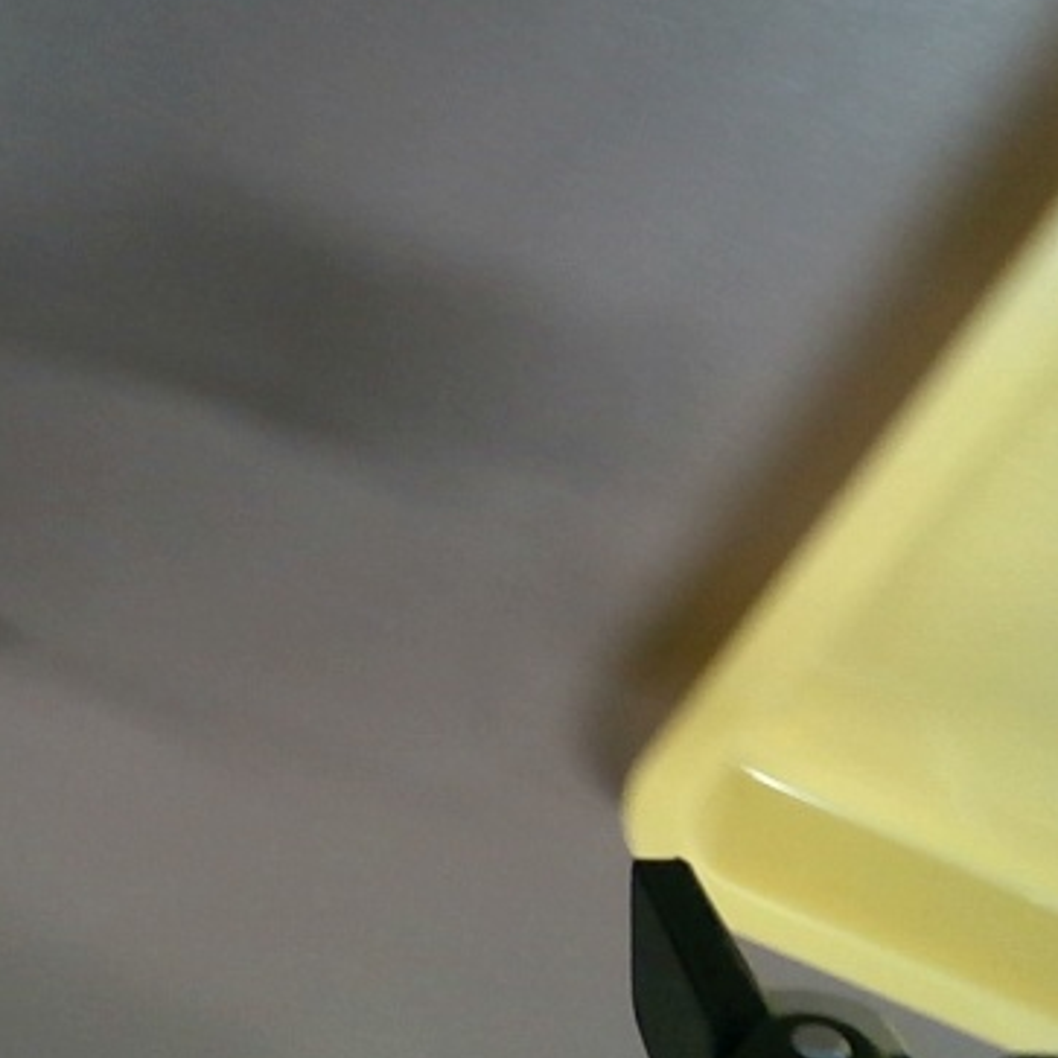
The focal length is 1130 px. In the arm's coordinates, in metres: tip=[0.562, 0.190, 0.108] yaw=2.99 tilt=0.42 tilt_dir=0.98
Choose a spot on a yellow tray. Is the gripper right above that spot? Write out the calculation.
Yellow tray: pixel (980, 773)
Spot straight below the gripper: (411, 507)
Gap right in the image ≈ 0.138 m
Gap up in the image ≈ -0.063 m
Image right, in the arm's axes = (cos(yaw), sin(yaw)) = (cos(2.99), sin(2.99)) = (-0.989, 0.151)
Image up, in the arm's axes = (-sin(yaw), cos(yaw)) = (-0.151, -0.989)
Move = gap right × image right + gap up × image up = 0.138 × (-0.989, 0.151) + (-0.063) × (-0.151, -0.989) = (-0.127, 0.083) m
New position = tip + move = (0.562, 0.190) + (-0.127, 0.083) = (0.435, 0.273) m
Length of the move = √((-0.127)² + 0.083²) = 0.152 m
Lined up (within 0.02 m)? 0.152 ≥ 0.02, so no
